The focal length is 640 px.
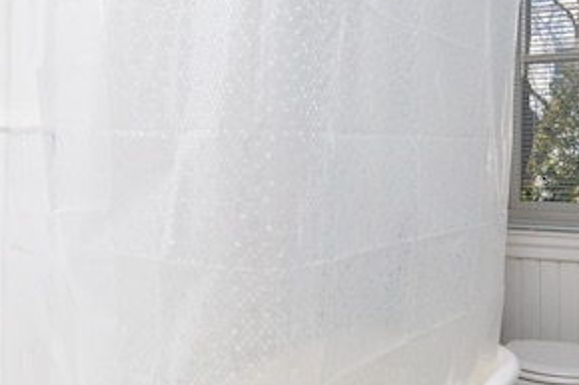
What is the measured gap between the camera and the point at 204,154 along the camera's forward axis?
862mm

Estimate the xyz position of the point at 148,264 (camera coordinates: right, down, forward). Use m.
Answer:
(-0.18, 0.10, 0.89)

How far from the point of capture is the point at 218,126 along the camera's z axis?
86 cm

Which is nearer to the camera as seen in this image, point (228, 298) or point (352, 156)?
point (228, 298)

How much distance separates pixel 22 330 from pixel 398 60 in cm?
77

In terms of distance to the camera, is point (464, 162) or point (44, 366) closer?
point (44, 366)

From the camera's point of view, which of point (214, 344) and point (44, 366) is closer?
point (214, 344)

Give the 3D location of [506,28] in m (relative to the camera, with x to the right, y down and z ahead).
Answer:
(0.58, -0.44, 1.65)

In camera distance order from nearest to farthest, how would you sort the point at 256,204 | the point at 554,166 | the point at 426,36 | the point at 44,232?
1. the point at 256,204
2. the point at 44,232
3. the point at 426,36
4. the point at 554,166

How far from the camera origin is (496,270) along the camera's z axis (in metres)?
1.72

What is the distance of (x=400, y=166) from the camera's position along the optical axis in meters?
1.21

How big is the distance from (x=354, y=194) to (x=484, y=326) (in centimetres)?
82

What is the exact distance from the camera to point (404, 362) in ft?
4.12

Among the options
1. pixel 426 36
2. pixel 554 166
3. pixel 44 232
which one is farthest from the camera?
pixel 554 166

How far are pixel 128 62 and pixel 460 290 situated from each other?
3.15 feet

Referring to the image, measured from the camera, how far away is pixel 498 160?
1.68 meters

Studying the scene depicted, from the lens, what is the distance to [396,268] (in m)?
1.21

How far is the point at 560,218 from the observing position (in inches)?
102

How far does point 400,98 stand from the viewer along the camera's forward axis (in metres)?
1.19

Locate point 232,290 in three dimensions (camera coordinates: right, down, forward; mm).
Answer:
(-70, 130, 865)

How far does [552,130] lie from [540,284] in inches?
26.2

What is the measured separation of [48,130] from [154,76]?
0.70 feet

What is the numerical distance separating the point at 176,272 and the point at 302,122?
26 centimetres
